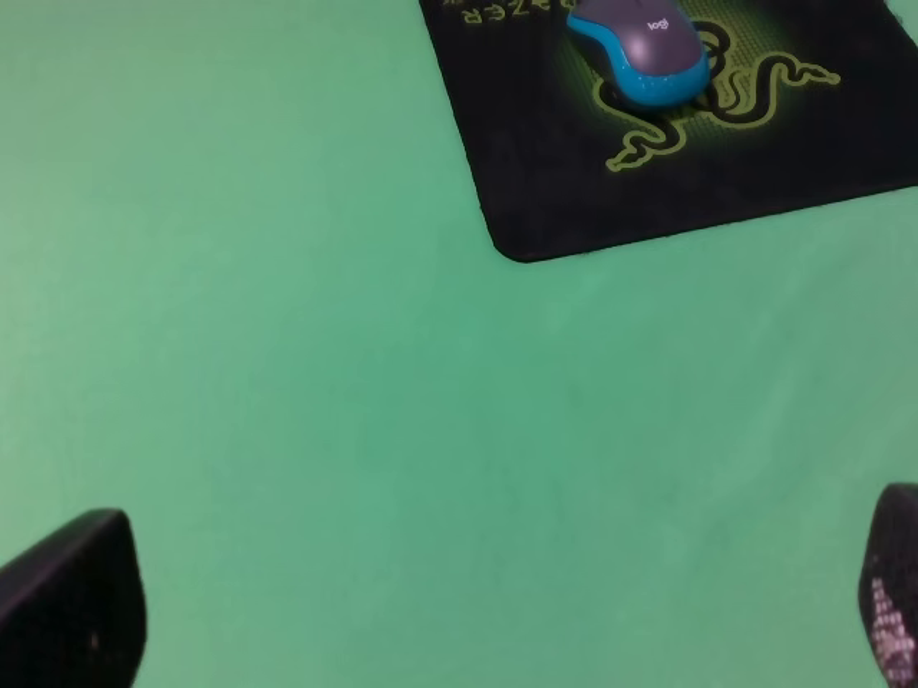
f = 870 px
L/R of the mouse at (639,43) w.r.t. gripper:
right
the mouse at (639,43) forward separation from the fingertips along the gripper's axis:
0.405 metres
